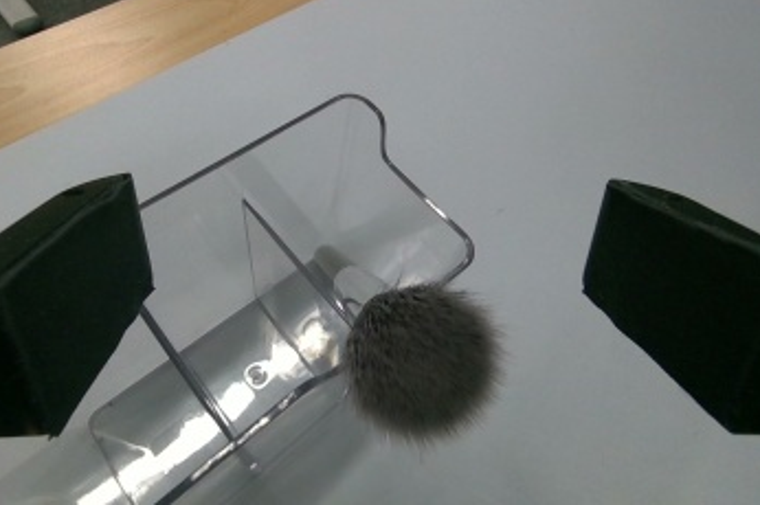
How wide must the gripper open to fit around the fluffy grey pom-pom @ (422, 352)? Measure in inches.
1 in
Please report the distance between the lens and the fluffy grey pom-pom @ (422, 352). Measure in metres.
0.08 m
